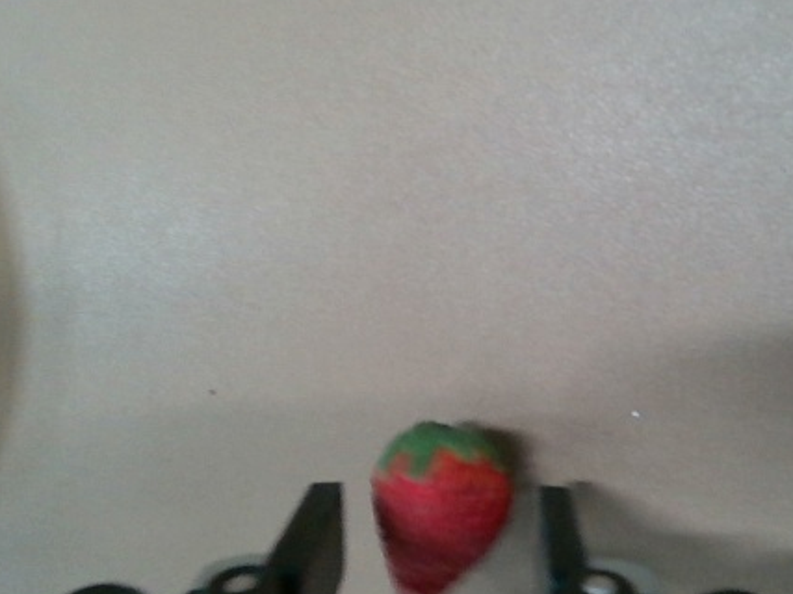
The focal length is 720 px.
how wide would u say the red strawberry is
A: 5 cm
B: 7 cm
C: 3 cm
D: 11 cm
C
